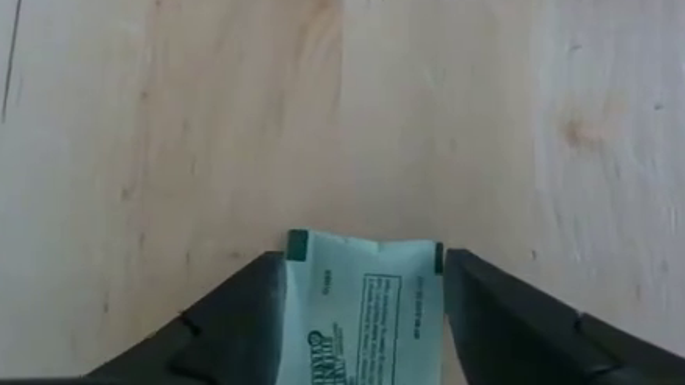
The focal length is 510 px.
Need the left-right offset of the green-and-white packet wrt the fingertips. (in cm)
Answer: Left: 0.4 centimeters
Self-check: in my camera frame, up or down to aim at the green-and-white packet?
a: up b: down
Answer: b
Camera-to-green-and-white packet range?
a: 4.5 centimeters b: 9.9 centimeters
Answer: b
